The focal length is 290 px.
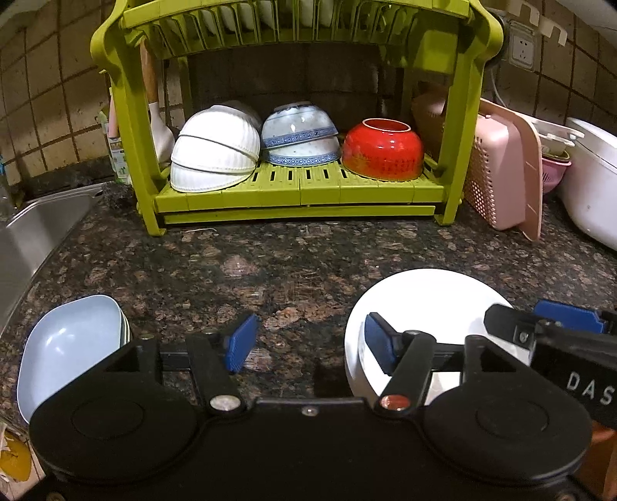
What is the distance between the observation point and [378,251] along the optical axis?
32.7cm

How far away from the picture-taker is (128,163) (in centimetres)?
28.2

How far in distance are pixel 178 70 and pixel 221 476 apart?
0.61 m

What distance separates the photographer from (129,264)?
30.9cm

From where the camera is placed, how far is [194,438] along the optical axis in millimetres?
46

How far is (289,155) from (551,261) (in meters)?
0.41

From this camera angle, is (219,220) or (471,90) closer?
(471,90)

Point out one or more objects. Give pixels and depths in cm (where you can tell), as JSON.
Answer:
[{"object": "red bowl", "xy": [381, 150], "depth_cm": 33.6}, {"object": "steel sink", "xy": [34, 235]}, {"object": "blue-patterned bowl", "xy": [299, 133], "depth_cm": 37.3}, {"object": "green rack", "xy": [301, 189], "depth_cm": 33.8}, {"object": "pale blue square dish", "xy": [69, 342]}]

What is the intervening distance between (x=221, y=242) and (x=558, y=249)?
1.636ft

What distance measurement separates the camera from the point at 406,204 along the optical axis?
1.184 feet

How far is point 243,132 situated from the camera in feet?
1.08

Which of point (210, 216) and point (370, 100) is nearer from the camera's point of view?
point (210, 216)

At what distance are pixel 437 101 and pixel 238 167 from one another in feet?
1.11

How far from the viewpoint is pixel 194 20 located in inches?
9.36

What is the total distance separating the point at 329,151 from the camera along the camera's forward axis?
0.40m

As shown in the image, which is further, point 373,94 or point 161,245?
point 373,94

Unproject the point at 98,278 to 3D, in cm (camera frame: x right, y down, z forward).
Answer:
(-26.6, 3.5, 28.6)

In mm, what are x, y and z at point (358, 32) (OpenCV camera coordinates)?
(58, -274, 283)
